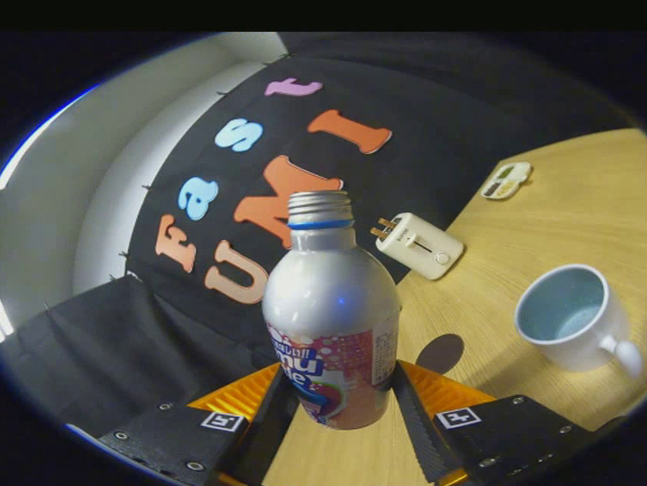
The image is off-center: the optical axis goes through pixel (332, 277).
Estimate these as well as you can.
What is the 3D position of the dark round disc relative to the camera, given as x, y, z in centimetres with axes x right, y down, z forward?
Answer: 17.0, 13.0, 34.0
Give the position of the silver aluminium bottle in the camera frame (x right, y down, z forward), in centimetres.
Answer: 0.0, 0.9, 9.8
